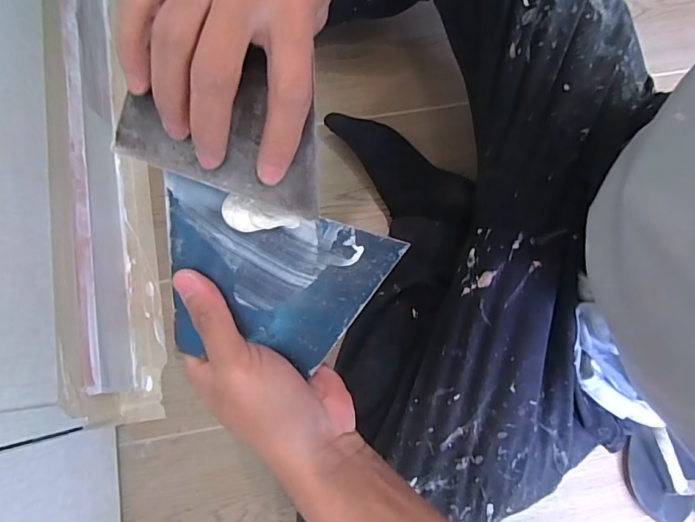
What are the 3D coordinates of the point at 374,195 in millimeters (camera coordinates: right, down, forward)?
(39, -95, 654)

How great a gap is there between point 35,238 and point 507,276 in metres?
0.481

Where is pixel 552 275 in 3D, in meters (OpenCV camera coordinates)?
(0.205, 0.015, 0.451)

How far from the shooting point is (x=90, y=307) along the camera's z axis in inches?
20.89

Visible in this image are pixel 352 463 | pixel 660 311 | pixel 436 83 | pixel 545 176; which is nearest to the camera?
pixel 352 463

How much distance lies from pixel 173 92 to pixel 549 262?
1.246ft

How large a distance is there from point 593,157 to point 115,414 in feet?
2.051

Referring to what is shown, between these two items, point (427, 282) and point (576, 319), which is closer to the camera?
point (576, 319)

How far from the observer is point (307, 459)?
0.234m

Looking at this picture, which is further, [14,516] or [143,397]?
[143,397]

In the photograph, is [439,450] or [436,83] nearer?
[439,450]

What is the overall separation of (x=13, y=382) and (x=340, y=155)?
1.553 ft

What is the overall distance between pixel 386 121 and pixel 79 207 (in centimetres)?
43.4

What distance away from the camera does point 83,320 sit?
520 mm

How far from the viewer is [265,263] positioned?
10.54 inches

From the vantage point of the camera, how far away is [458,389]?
44.5cm

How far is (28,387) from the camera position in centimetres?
42.0

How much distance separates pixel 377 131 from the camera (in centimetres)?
64.4

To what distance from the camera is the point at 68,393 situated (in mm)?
481

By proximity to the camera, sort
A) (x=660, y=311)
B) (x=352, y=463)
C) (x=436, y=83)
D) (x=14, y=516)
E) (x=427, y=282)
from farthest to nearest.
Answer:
1. (x=436, y=83)
2. (x=427, y=282)
3. (x=14, y=516)
4. (x=660, y=311)
5. (x=352, y=463)

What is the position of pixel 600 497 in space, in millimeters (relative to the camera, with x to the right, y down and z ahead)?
(316, 296, 565)

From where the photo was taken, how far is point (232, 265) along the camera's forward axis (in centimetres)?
26.7

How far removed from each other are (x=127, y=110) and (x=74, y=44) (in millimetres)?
484
